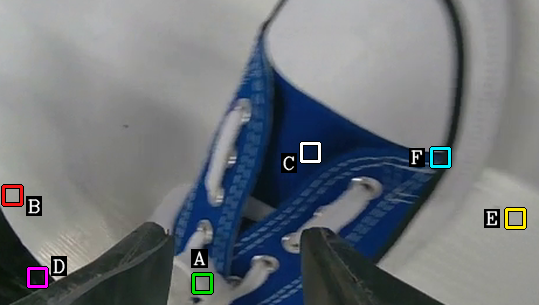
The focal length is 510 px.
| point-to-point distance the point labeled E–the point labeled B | 36 centimetres. |
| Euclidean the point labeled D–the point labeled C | 17 centimetres. |
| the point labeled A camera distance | 19 centimetres. |
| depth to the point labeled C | 17 centimetres. |
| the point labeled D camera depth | 25 centimetres. |
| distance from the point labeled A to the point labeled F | 10 centimetres. |
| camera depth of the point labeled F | 16 centimetres. |
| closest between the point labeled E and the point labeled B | The point labeled E. |
